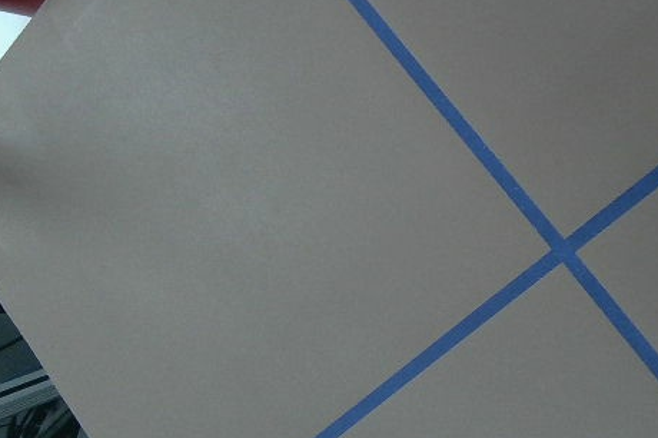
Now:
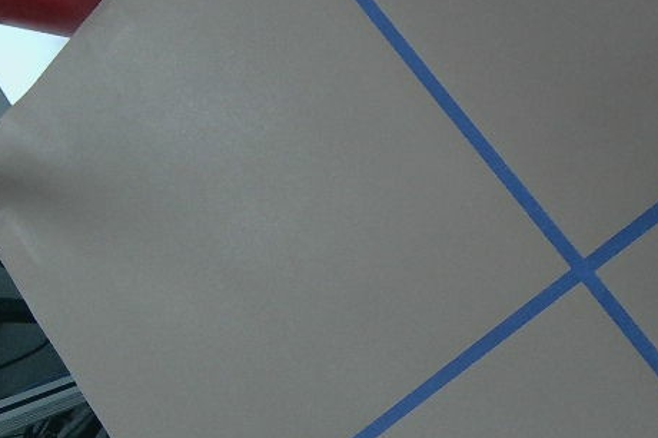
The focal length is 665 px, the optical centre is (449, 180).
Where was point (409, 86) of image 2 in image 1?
[384, 62]
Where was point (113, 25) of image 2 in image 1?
[77, 2]
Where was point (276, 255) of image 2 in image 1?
[249, 239]
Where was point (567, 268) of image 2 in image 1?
[547, 249]
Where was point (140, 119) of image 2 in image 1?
[107, 100]
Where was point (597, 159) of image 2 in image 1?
[578, 136]
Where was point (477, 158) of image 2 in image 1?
[454, 136]
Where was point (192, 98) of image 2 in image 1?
[160, 77]
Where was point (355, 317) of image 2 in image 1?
[331, 302]
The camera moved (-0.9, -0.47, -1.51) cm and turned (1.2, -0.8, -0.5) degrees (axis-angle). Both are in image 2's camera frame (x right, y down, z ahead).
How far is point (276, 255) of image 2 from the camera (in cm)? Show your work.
Match in image 1: (249, 239)
Lens distortion: small
With the camera's turn undone = (249, 239) rotated by (-1.2, 0.8, 0.5) degrees = (258, 251)
Shift in x = 258 - 276 = -18 px
Pixels from centre = 258 - 449 = -191 px
Depth = (focal length * move right - pixels from centre * move ahead) / shift = (665 * (-0.9) - (-191) * (-1.51)) / (-18) = (-598.5 - 288.41) / (-18) = -886.91 / (-18) = 49.3 cm
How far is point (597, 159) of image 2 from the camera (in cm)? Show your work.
Match in image 1: (578, 136)
Lens distortion: small
With the camera's turn undone = (578, 136) rotated by (-1.2, 0.8, 0.5) degrees = (588, 151)
Shift in x = 588 - 597 = -9 px, too small to triangulate
Depth by eye ~ 41.8 cm
